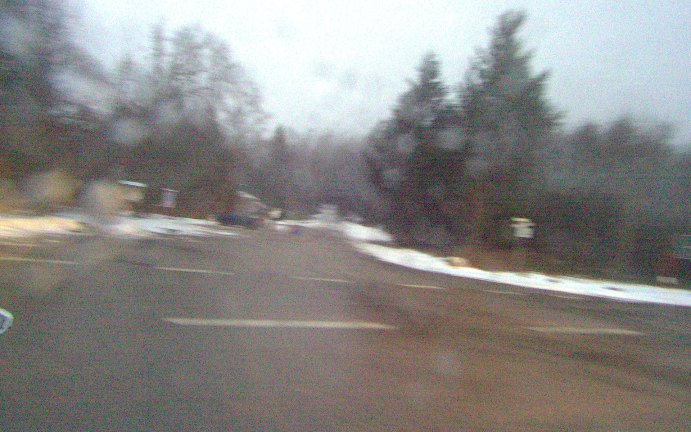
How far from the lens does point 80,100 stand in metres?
17.7

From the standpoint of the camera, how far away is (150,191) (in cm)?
2517

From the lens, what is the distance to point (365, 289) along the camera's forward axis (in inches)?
330

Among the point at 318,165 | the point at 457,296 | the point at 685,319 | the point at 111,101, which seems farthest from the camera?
the point at 318,165

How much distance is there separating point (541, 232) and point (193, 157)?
102 feet

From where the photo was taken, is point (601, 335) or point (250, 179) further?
point (250, 179)

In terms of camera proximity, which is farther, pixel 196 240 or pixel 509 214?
pixel 509 214

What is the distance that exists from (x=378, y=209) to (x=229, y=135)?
15092mm

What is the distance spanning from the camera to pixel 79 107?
16574 millimetres

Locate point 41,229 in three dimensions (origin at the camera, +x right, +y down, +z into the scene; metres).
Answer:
(-10.27, 0.12, 11.96)

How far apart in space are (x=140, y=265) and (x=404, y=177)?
25000 mm

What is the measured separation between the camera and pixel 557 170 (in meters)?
32.9

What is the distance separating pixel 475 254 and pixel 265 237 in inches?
487

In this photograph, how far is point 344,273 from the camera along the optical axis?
10.5 metres

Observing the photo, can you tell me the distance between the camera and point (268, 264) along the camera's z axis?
1043cm

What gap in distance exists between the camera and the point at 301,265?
10919 millimetres

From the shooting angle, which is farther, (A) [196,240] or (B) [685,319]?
(A) [196,240]

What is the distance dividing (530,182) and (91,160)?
32611mm

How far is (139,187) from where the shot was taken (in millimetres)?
24441

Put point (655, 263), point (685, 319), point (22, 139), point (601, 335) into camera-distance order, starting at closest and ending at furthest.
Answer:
point (601, 335) → point (685, 319) → point (22, 139) → point (655, 263)

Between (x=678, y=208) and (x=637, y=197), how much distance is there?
18.3ft

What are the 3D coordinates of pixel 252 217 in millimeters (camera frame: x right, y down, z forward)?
(-7849, -642, 29522)

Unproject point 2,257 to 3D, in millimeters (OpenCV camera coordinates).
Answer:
(-6746, 601, 6949)
